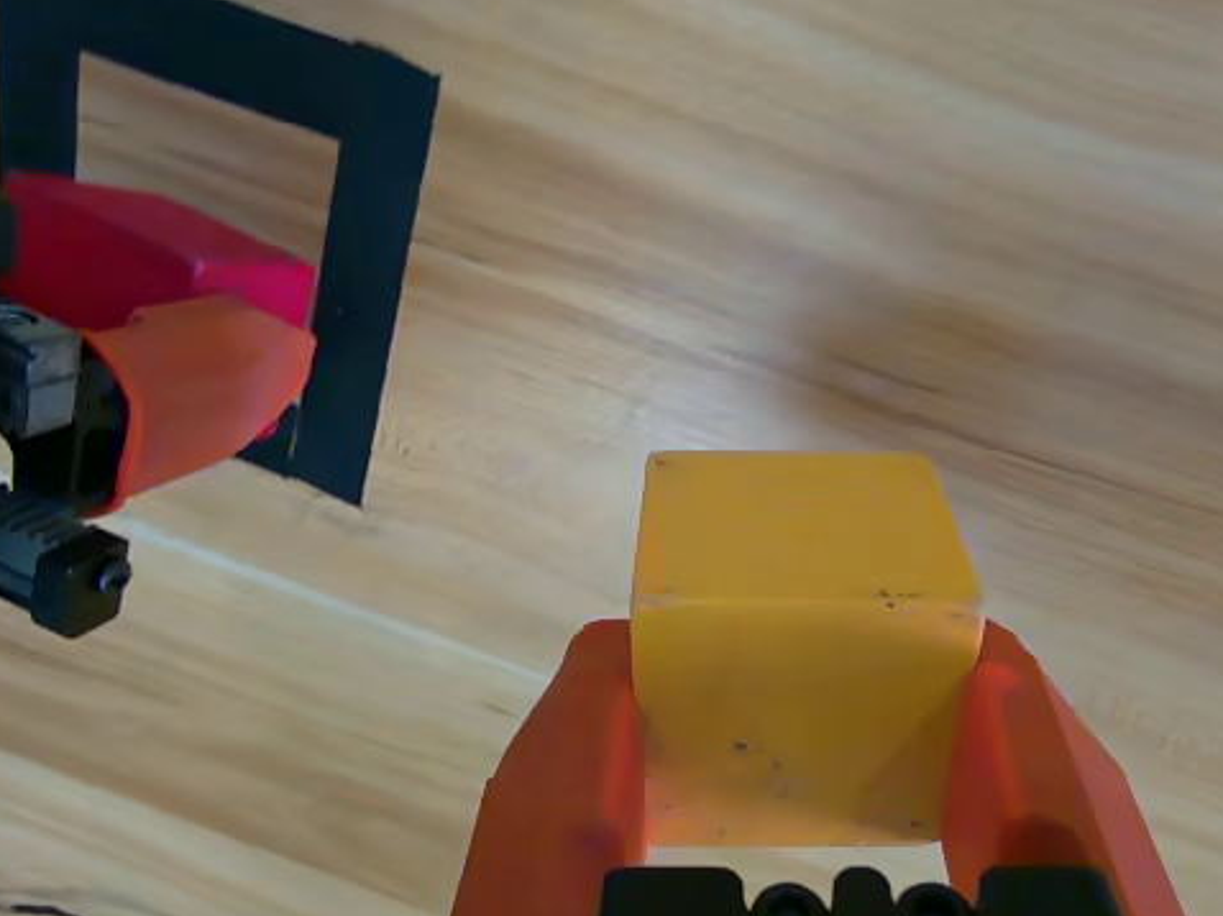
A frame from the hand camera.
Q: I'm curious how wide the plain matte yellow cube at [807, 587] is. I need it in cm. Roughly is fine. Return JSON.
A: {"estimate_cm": 4}
